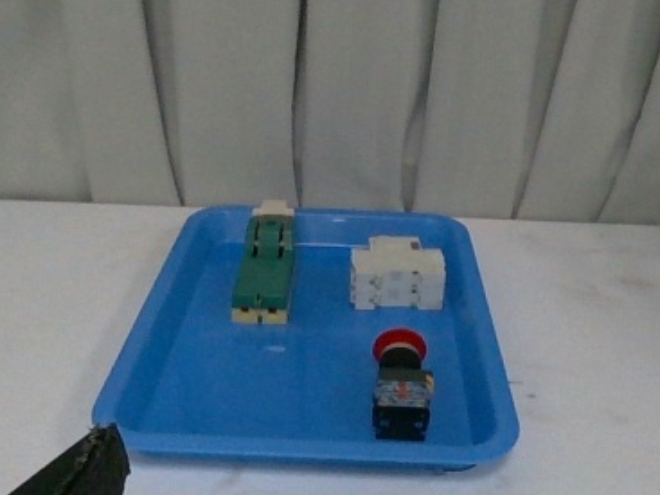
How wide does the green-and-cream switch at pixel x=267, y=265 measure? approximately 1.7 inches
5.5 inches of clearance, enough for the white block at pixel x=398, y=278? yep
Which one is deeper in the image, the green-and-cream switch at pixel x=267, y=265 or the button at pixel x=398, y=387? the green-and-cream switch
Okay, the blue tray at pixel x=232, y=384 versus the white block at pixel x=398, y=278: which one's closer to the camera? the blue tray
